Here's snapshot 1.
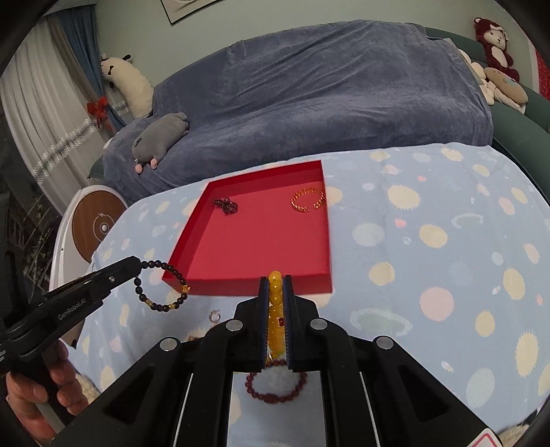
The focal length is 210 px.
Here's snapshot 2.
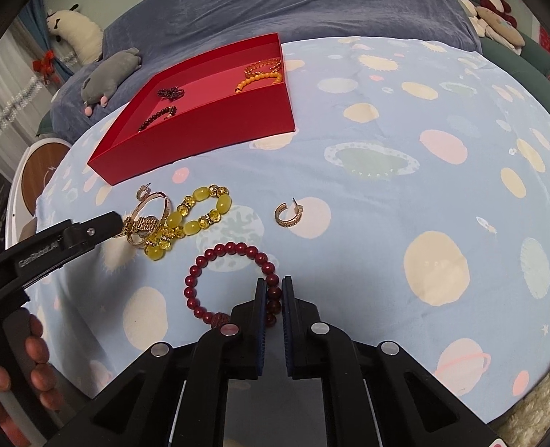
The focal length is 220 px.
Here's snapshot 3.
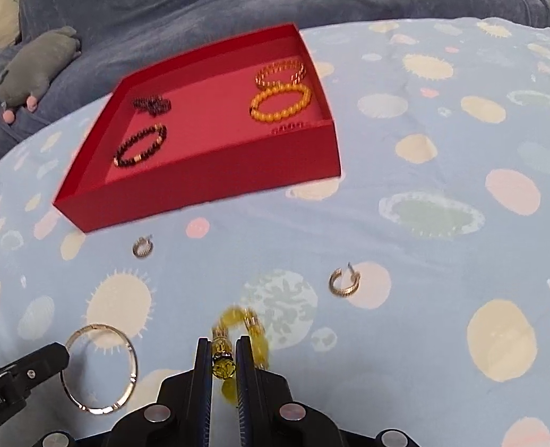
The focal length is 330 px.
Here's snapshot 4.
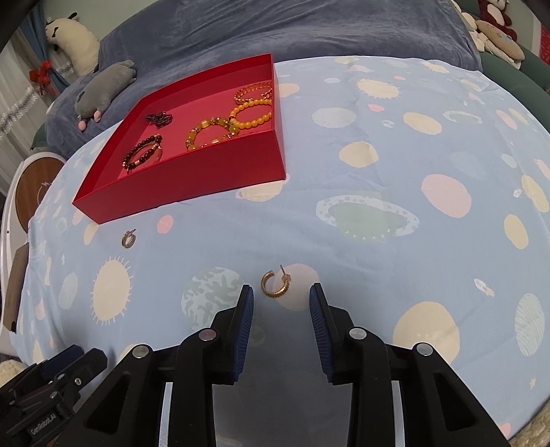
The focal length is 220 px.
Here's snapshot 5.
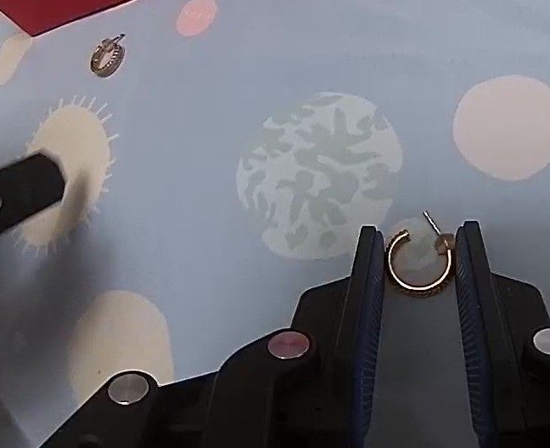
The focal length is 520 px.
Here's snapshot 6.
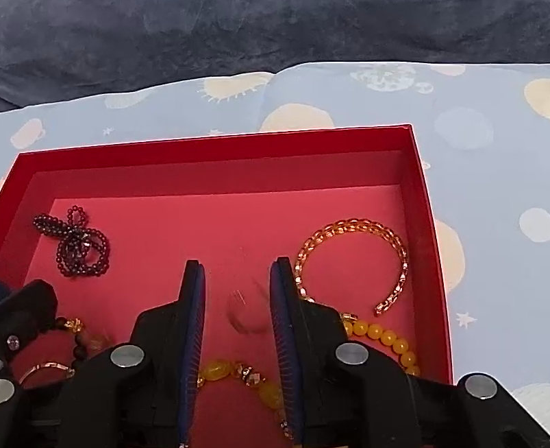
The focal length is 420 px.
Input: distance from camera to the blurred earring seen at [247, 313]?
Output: Somewhere near 216 mm.
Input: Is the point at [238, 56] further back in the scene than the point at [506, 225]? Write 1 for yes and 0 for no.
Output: 1
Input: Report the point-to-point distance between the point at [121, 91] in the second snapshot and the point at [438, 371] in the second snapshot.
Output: Looks like 1289 mm.
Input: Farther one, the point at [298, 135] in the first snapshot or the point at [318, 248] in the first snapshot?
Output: The point at [298, 135] in the first snapshot, I'd say.
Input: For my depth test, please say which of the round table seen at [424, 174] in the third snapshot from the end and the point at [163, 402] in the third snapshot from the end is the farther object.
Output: The round table seen at [424, 174] in the third snapshot from the end, by depth.
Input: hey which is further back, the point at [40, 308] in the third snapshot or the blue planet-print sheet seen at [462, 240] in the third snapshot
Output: The point at [40, 308] in the third snapshot, I'd say.
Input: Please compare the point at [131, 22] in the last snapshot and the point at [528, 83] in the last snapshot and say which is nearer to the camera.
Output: The point at [528, 83] in the last snapshot is closest.
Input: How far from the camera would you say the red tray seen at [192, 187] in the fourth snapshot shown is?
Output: Estimated at 184 mm.
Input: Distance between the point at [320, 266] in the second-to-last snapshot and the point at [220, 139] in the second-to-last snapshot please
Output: That's roughly 57 mm.
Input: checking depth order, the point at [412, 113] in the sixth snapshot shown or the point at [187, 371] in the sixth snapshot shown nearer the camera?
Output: That would be the point at [187, 371] in the sixth snapshot shown.
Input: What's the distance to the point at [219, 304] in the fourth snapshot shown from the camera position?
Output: I'd estimate 137 mm.
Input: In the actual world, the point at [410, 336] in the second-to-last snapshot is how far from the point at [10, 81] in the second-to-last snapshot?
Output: Somewhere around 243 mm.
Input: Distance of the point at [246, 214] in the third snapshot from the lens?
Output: About 240 mm from the camera.
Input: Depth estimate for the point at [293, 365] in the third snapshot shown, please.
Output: I'd say 165 mm.
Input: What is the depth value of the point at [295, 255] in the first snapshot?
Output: 304 mm.
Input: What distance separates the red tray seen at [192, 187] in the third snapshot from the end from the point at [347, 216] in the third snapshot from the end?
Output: Around 128 mm, point to point.
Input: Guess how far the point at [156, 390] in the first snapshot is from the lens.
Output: 41 mm or so.
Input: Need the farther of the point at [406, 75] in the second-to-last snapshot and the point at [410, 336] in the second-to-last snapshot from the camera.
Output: Farther: the point at [406, 75] in the second-to-last snapshot
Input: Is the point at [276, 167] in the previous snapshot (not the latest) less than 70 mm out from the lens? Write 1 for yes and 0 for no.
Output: 0
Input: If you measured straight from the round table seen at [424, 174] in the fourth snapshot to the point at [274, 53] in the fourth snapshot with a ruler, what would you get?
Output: The distance is about 774 mm.
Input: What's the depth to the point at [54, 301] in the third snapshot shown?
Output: Close to 236 mm.
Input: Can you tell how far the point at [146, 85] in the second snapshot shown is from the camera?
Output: About 295 mm from the camera.
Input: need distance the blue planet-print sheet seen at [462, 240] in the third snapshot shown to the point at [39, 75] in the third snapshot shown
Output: Around 1317 mm.
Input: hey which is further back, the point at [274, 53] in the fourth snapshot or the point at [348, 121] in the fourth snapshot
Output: Farther: the point at [274, 53] in the fourth snapshot
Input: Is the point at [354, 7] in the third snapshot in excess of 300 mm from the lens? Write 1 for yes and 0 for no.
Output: 1
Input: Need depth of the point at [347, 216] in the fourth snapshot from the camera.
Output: Somewhere near 152 mm.
